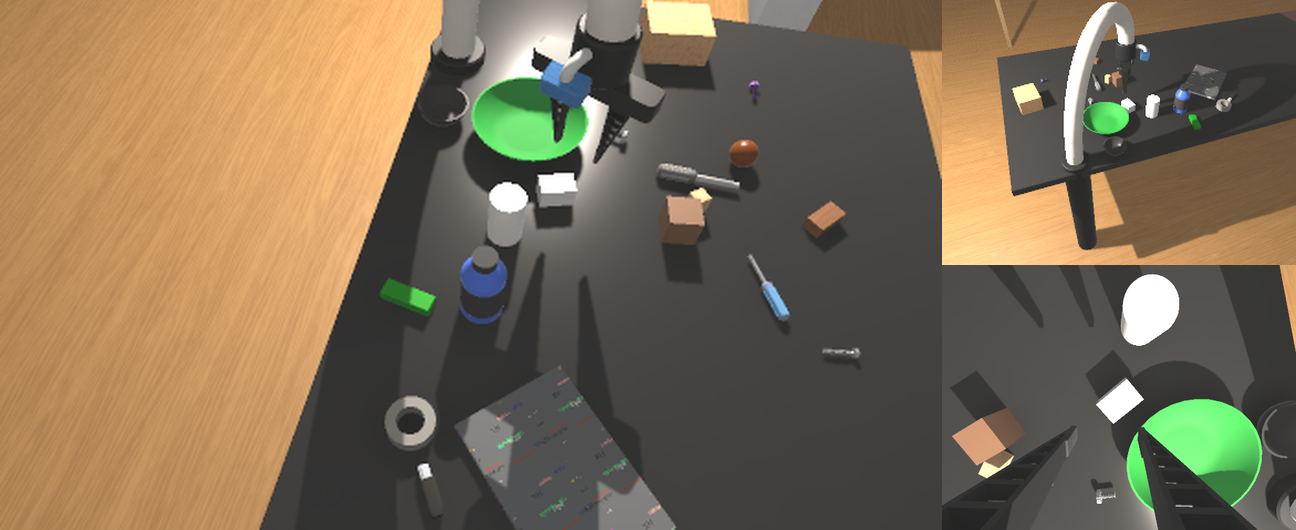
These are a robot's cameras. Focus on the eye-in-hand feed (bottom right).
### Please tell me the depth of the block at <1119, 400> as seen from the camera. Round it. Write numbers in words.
eight inches

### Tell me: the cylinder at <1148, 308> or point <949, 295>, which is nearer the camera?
the cylinder at <1148, 308>

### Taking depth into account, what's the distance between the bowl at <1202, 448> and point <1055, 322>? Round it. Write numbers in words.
eleven inches

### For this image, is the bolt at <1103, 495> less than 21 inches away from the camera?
yes

